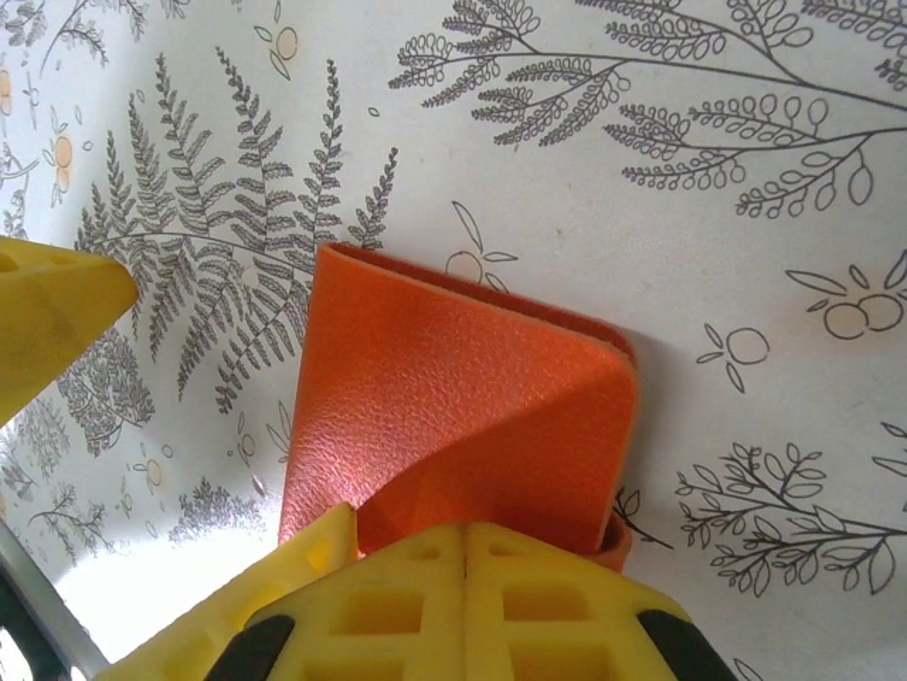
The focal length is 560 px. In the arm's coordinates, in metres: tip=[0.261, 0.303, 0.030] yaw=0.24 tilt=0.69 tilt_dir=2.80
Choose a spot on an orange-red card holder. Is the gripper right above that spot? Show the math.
Orange-red card holder: at (454, 412)
Spot straight below the gripper: (518, 513)
Gap right in the picture ≈ -0.006 m
Gap up in the picture ≈ 0.022 m
Picture right, in the arm's axes = (cos(yaw), sin(yaw)) = (cos(0.24), sin(0.24)) = (0.971, 0.238)
Picture up, in the arm's axes = (-sin(yaw), cos(yaw)) = (-0.238, 0.971)
Move = gap right × picture right + gap up × picture up = -0.006 × (0.971, 0.238) + 0.022 × (-0.238, 0.971) = (-0.011, 0.020) m
New position = tip + move = (0.261, 0.303) + (-0.011, 0.020) = (0.250, 0.323) m
Distance to move = √((-0.011)² + 0.020²) = 0.023 m
Lined up (within 0.02 m)? 0.023 ≥ 0.02, so no
